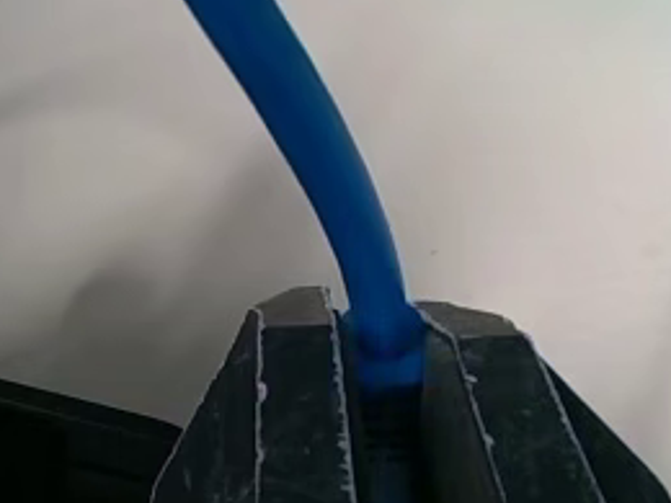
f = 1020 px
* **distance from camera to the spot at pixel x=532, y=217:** 6.7 inches.
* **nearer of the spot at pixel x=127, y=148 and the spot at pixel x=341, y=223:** The spot at pixel x=341, y=223.
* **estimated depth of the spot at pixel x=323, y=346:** 3.5 inches.
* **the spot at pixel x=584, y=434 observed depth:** 3.1 inches.
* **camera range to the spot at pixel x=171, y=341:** 6.4 inches.
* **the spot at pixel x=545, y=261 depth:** 6.4 inches.
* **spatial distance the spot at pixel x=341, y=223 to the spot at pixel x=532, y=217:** 3.3 inches.
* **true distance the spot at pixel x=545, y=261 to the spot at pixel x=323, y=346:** 3.2 inches.
